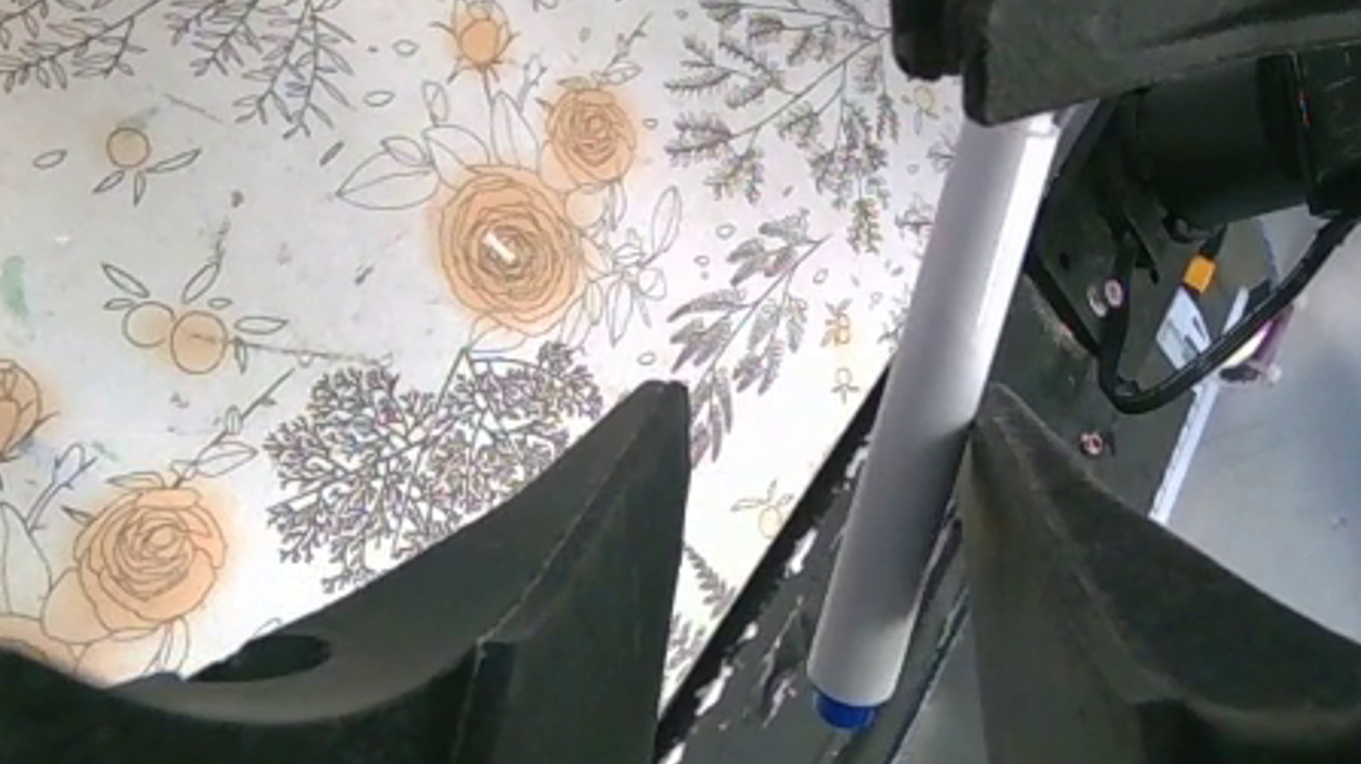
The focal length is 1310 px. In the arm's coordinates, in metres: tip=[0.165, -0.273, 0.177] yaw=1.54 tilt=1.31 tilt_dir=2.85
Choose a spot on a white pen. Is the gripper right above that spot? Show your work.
White pen: at (933, 409)
Spot straight below the gripper: (250, 528)
Error right in the image ≈ -0.004 m
Error up in the image ≈ -0.004 m
Image right, in the arm's axes = (cos(yaw), sin(yaw)) = (cos(1.54), sin(1.54)) = (0.031, 1.000)
Image up, in the arm's axes = (-sin(yaw), cos(yaw)) = (-1.000, 0.031)
Move = error right * image right + error up * image up = -0.004 * (0.031, 1.000) + (-0.004) * (-1.000, 0.031) = (0.004, -0.004) m
Goal = tip + move = (0.165, -0.273) + (0.004, -0.004) = (0.169, -0.277) m
Length of the move = sqrt(0.004^2 + (-0.004)^2) = 0.006 m
Lined up (within 0.02 m)? 0.006 < 0.02, so yes
